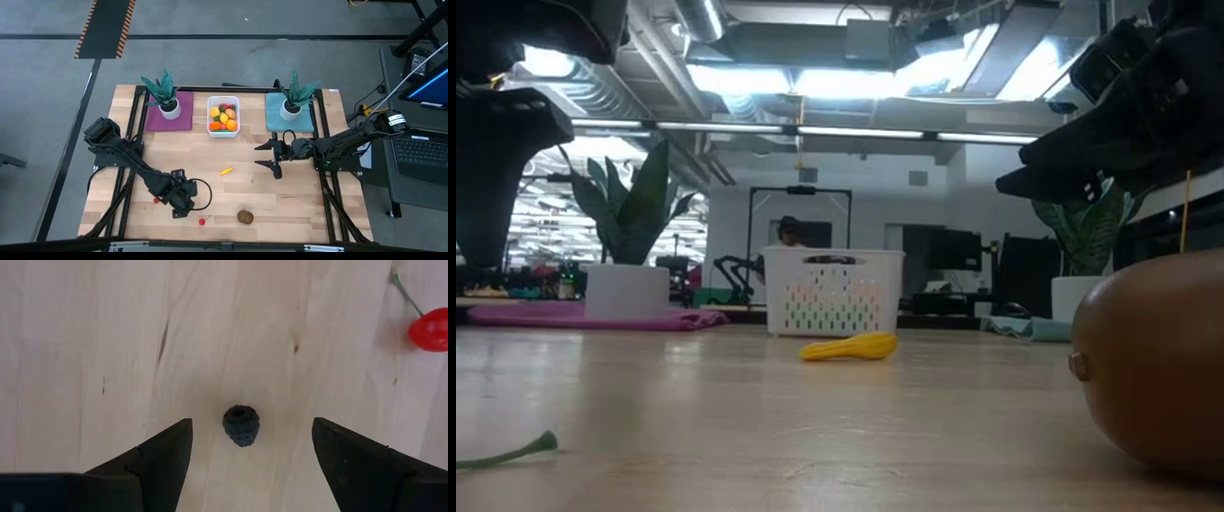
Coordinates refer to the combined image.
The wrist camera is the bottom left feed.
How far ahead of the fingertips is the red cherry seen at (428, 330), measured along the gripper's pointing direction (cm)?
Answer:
~3.7 cm.
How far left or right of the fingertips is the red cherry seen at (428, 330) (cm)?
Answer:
Right by 10.7 cm.
